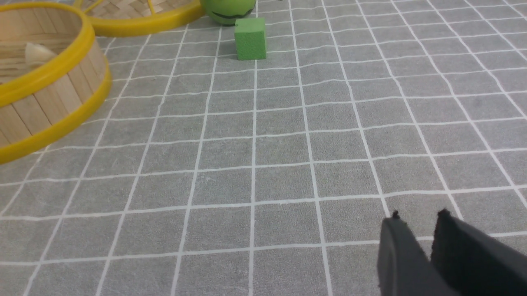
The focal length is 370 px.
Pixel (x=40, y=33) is 3.4 cm above the table.
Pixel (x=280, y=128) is 0.0 cm above the table.
